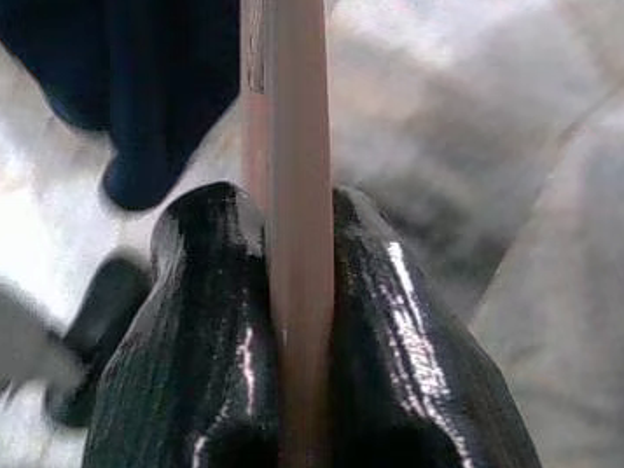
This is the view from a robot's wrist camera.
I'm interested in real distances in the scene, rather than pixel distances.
1. Q: distance between point (455, 137) and point (42, 412)?
51cm
2. How far does point (320, 402) lie from the point of view of this shot?
6cm
3. Depth-wise, how much farther is point (42, 412) than point (331, 269)?
64cm
4. Could you check if point (479, 44) is closer to the camera than 100cm?
yep
5. Camera-to-point (455, 137) range?
73cm
6. Depth reading at point (504, 336)?
69cm
